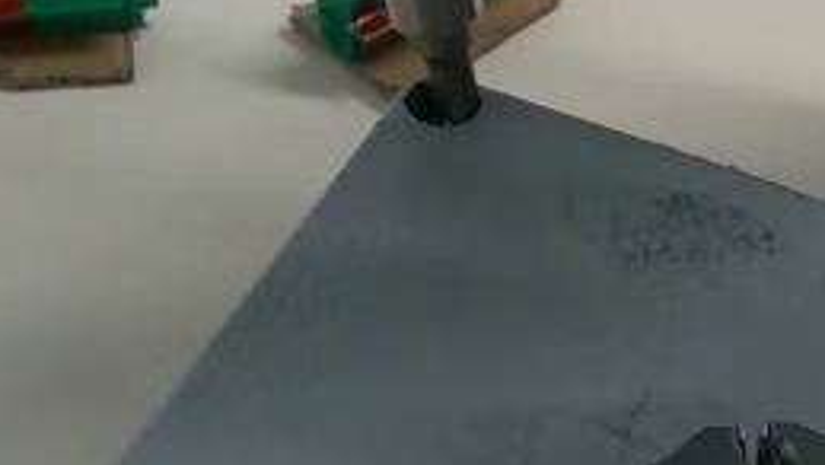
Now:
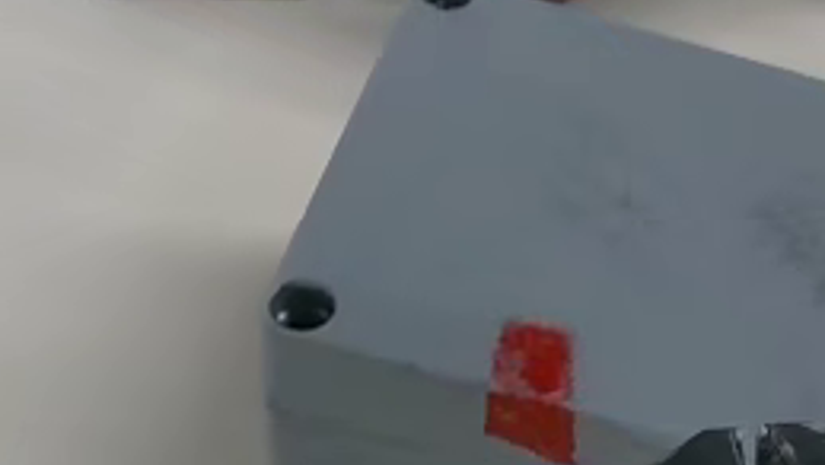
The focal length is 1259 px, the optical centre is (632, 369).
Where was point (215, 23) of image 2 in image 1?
[15, 125]
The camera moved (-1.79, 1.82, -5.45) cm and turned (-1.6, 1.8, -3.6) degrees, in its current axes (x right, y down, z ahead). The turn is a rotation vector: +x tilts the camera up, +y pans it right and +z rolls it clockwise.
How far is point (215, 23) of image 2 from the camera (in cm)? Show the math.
Same point in image 1: (15, 125)
Lens distortion: small
With the camera's turn undone = (15, 125) rotated by (1.6, -1.8, 3.6) degrees = (-21, 44)
Disparity in x = -21 - 215 = -236 px
Pixels from centre = -21 - 632 = -653 px
Depth = (focal length · move right - pixels from centre · move ahead) / disparity = (1259 · (-1.79) - (-653) · (-5.45)) / (-236) = (-2253.61 - 3558.85) / (-236) = -5812.46 / (-236) = 24.6 cm
